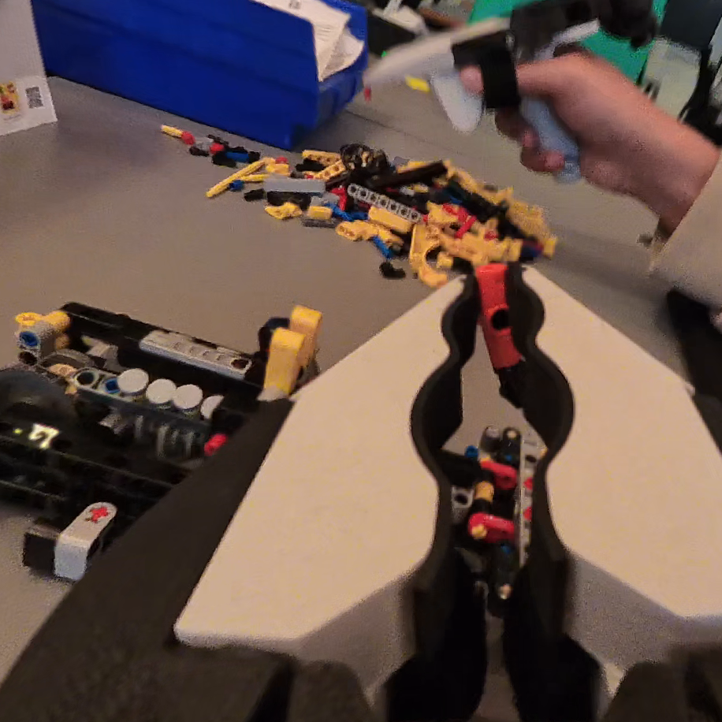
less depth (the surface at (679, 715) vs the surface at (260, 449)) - the surface at (679, 715)
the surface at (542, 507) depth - 0.075 m
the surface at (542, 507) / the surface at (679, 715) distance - 0.027 m
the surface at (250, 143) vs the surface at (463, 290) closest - the surface at (463, 290)
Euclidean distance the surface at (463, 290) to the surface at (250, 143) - 0.449 m
